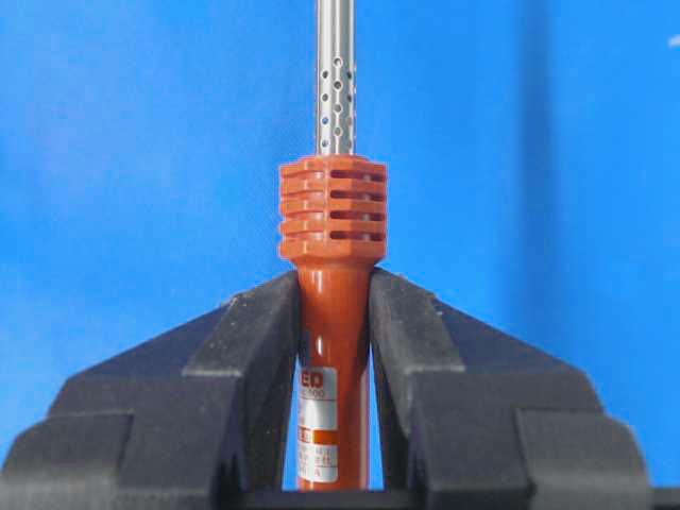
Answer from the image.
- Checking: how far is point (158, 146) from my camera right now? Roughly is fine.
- Depth: 23 centimetres.
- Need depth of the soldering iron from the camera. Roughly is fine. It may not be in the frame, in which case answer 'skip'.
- Maybe 15 centimetres.
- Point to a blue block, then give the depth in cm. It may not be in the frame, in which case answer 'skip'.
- skip
